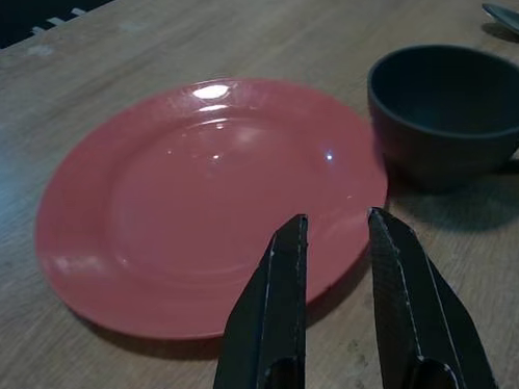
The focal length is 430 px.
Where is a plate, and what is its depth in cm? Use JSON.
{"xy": [162, 211], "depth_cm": 26.3}
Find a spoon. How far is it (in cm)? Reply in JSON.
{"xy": [516, 22], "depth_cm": 43.1}
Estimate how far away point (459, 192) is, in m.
0.275
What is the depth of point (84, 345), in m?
0.206
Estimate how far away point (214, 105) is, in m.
0.331
